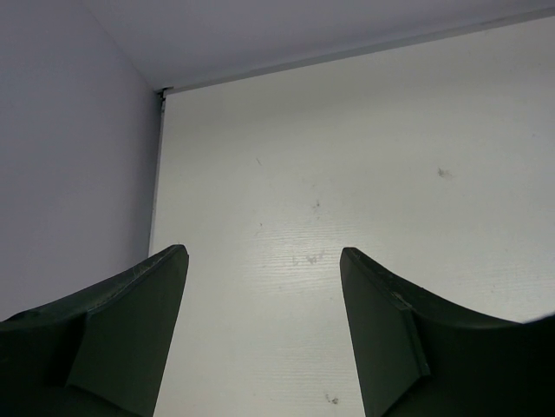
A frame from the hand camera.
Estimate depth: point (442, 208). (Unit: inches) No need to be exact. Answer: 19 inches
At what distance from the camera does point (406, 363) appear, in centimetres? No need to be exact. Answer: 7 centimetres
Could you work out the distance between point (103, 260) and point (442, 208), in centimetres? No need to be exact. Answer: 51 centimetres
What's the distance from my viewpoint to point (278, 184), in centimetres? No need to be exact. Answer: 57 centimetres
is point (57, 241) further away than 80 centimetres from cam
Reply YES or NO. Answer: NO
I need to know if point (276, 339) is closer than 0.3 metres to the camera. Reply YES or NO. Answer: NO
